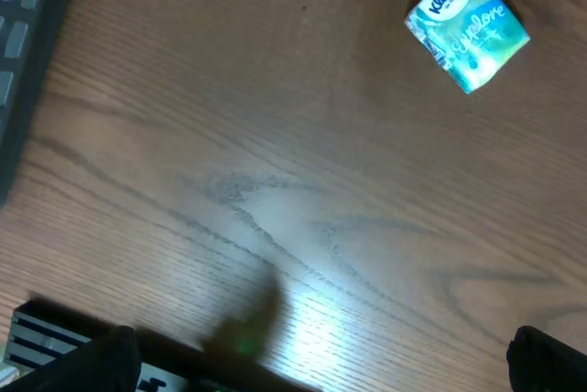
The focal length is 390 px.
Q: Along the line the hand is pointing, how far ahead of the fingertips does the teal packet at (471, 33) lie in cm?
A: 22.6
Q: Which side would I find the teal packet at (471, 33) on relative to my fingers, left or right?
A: right
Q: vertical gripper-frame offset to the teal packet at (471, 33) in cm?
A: up 6.8
